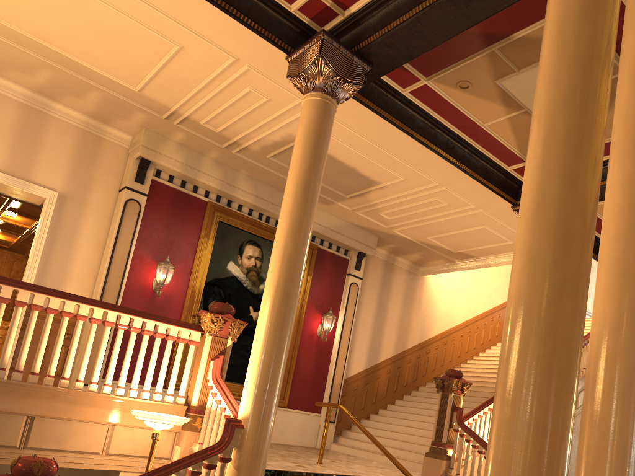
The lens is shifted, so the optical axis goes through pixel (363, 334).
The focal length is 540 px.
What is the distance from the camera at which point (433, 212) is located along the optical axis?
10287mm

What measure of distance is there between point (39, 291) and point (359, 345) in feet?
26.8

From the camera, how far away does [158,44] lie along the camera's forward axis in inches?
259

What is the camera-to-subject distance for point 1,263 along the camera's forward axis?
12478 millimetres

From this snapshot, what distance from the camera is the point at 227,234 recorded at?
33.1 ft

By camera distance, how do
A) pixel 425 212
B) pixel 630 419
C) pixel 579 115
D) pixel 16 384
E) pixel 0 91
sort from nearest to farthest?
pixel 579 115
pixel 630 419
pixel 16 384
pixel 0 91
pixel 425 212

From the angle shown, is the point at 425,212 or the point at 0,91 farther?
the point at 425,212

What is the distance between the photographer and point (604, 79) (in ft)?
8.26

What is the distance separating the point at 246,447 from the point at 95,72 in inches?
233

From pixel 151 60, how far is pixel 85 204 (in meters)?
2.89

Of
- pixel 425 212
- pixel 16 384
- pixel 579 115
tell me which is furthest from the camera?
pixel 425 212

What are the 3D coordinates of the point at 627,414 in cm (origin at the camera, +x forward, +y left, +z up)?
(278, -139, -42)

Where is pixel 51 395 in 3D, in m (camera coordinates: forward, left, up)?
(5.01, 2.86, -0.57)

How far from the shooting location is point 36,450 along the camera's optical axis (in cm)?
498

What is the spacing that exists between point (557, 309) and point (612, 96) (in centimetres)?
489

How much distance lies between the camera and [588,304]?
64.9 feet

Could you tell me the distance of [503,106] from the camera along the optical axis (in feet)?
21.3

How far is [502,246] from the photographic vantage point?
11.5m

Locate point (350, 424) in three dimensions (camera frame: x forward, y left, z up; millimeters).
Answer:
(12317, 197, -2077)

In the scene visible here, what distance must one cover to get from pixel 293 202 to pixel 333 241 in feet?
20.8

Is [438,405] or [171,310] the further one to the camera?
[171,310]

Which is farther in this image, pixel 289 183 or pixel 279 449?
pixel 279 449

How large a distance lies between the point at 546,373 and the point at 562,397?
4.8 inches
